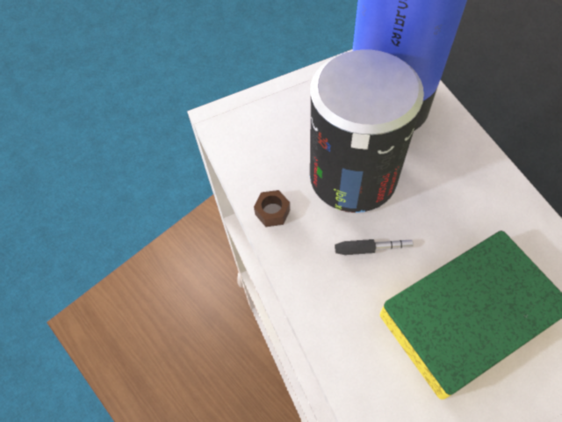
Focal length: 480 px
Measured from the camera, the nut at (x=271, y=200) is 40 cm away.
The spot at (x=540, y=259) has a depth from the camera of 37 cm.
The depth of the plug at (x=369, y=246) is 37 cm.
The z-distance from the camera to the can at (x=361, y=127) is 30 cm.
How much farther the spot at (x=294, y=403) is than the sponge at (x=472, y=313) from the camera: 52 cm.
